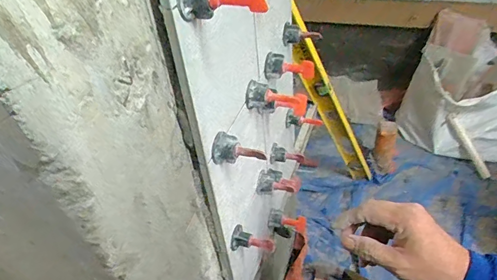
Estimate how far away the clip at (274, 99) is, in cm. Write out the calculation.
Endpoints: (245, 93), (307, 104)
Physical span ≈ 7.3 cm
Span in pixels = √((307 - 245)² + (104 - 93)²) = 63 px
Focal length ≈ 390 px
Distance from the camera = focal length · physical span / span in pixels = 390 · 7.3 / 63 = 45.2 cm
